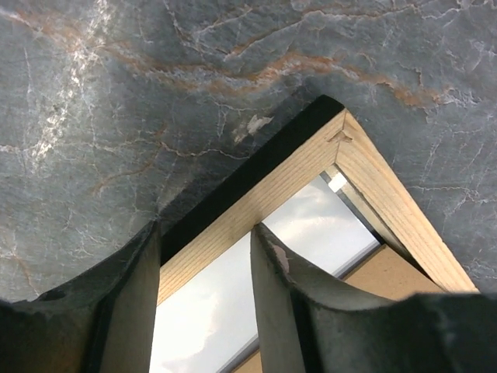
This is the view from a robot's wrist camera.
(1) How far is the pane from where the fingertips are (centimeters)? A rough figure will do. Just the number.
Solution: 8
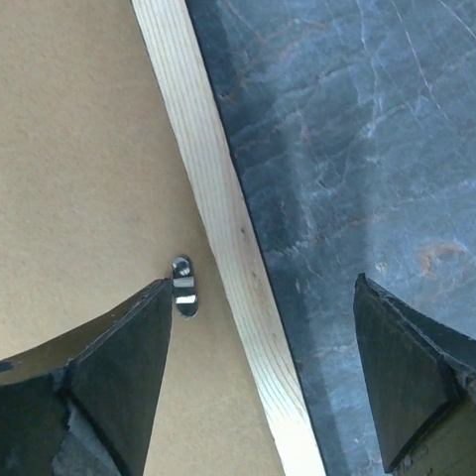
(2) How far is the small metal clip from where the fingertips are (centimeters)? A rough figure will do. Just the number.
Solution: 3
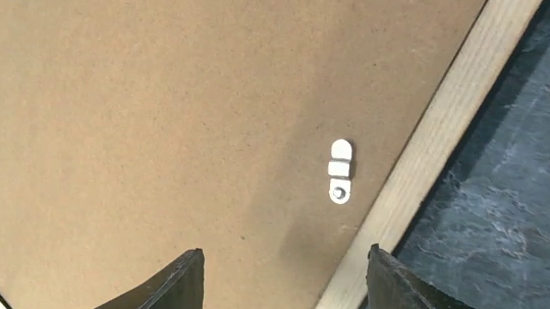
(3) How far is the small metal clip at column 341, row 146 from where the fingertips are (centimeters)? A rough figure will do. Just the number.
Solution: 5
